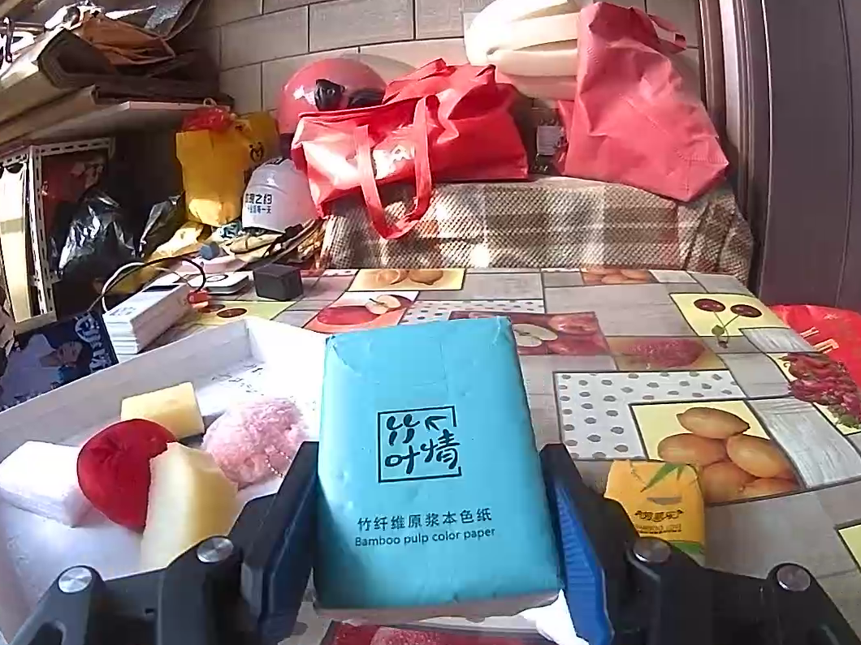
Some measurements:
the on-screen vertical direction for getting the blue tissue pack to the red helmet is up
Distance to the camera of the blue tissue pack, compared with the red helmet: closer.
Which way the plaid cover @ (550, 222) moves to reach the red helmet, left or right in the image: left.
In distance from the camera, the blue tissue pack compared with the plaid cover @ (550, 222) is closer.
Vertical direction of the plaid cover @ (550, 222) from the red helmet in the frame: down
